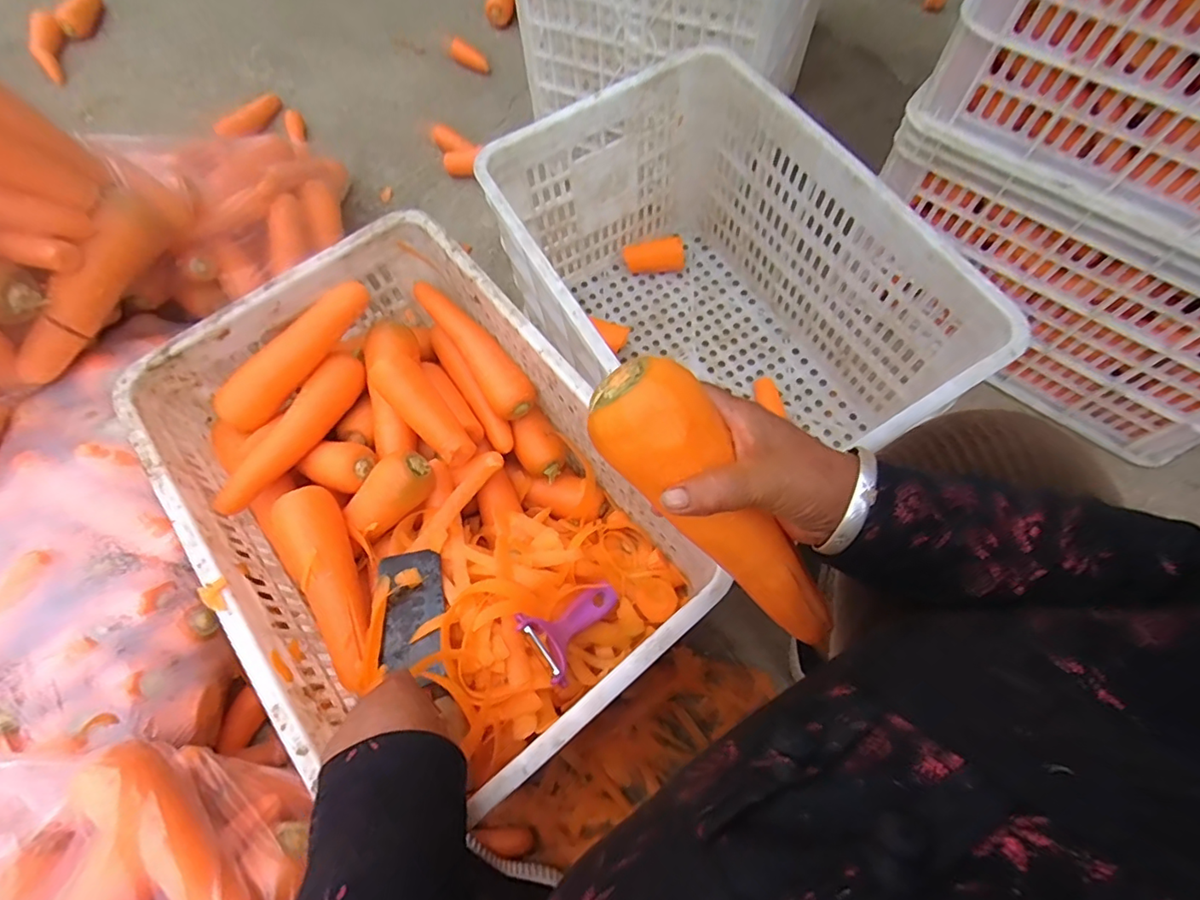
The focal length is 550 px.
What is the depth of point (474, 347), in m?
0.610
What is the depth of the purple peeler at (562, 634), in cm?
53.4
